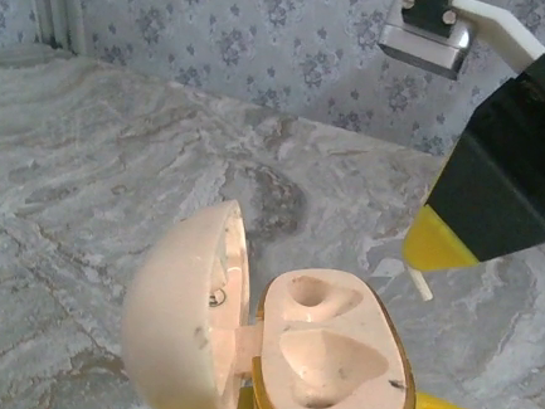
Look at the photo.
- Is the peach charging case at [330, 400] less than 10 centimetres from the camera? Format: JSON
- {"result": true}
